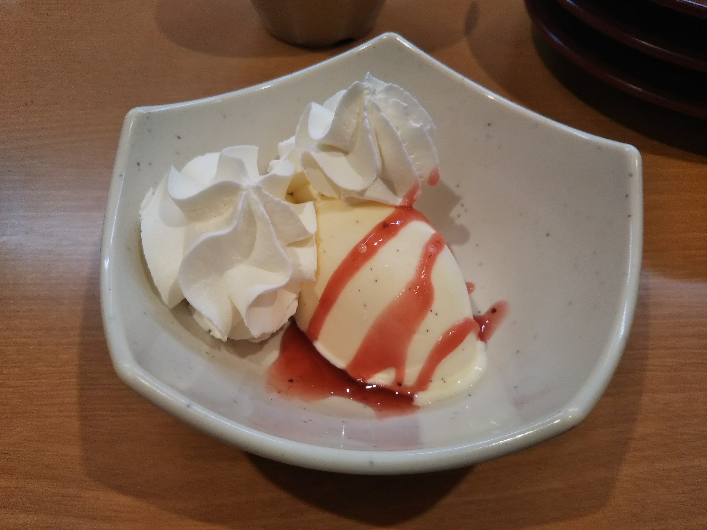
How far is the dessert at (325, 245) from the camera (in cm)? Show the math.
Edge pixels: (306, 105), (446, 398)
Actual size ≈ 8.3 cm
Apparent size = sqrt((446 - 306)^2 + (398 - 105)^2) = 325 px
Focal length ≈ 610 px
Distance from the camera = focal length * actual size / apparent size = 610 * 8.3 / 325 = 15.6 cm
